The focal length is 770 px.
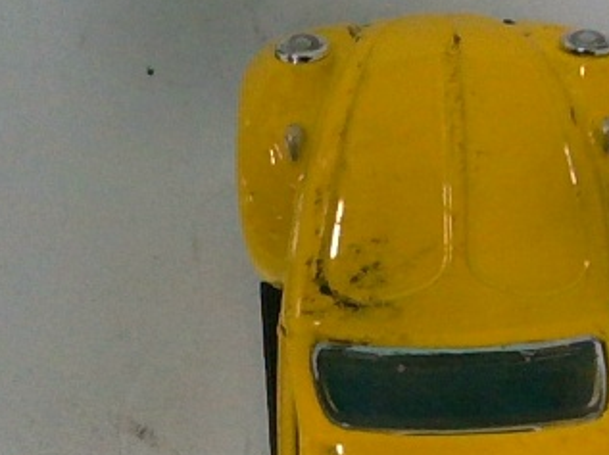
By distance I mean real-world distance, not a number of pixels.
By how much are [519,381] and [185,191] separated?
0.052 m

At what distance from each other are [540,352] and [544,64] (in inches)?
1.29

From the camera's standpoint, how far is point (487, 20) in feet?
0.303

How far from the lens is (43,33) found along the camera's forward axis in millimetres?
106

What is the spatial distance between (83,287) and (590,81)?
0.071 m

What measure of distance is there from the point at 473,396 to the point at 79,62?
2.67 inches

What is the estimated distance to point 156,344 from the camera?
0.108 meters

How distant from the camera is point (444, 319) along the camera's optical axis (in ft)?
0.255

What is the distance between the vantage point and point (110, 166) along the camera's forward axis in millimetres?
106

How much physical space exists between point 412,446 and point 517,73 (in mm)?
42

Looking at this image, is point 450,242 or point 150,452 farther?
point 150,452

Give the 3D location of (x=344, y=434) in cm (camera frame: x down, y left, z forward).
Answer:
(2.1, -0.4, 7.5)

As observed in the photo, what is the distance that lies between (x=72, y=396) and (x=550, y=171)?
0.236ft

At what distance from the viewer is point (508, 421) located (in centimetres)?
7.5

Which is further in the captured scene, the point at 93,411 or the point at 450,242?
the point at 93,411

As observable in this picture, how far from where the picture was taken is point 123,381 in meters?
0.108

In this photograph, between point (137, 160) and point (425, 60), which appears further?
point (137, 160)

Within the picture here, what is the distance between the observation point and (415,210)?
3.12 inches

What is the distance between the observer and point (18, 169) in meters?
0.107

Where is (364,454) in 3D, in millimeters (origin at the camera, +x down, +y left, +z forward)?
(23, -6, 75)

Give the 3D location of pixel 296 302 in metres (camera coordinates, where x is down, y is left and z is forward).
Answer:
(0.008, 0.001, 0.079)
